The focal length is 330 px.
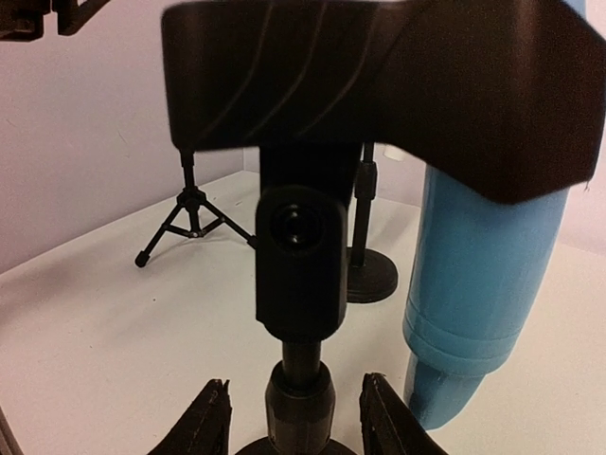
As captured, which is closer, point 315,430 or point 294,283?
point 294,283

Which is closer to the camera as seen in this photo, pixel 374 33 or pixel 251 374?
pixel 374 33

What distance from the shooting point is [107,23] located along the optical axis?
435 mm

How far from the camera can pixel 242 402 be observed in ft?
0.786

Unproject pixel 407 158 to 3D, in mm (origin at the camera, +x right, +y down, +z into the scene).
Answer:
(233, -145, 646)

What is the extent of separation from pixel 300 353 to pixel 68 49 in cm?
59.0

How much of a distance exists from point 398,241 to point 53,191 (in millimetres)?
583

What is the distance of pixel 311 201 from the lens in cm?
6.4

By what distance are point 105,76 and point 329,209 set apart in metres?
0.599

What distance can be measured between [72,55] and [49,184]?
0.222 m

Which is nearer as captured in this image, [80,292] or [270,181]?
[270,181]

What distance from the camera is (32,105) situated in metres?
0.372

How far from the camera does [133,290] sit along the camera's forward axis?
0.371 metres

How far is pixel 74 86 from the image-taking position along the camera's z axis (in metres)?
0.427

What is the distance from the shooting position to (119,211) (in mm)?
577

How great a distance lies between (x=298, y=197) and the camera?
64 mm

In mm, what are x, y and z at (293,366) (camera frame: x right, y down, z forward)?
(-1, 39, 85)

